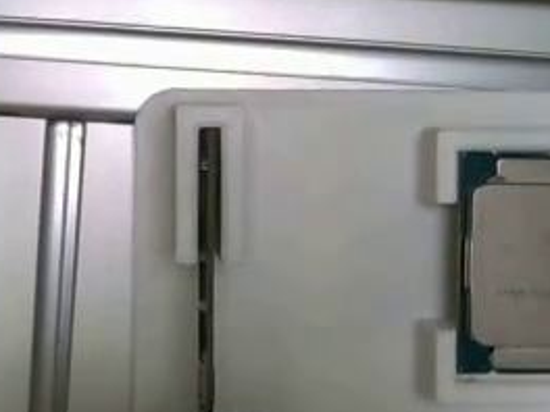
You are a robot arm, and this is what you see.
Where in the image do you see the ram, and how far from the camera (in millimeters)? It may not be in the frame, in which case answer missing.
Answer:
column 209, row 315, 188 millimetres
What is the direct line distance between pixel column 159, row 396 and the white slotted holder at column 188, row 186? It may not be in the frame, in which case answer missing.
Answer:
~58 millimetres
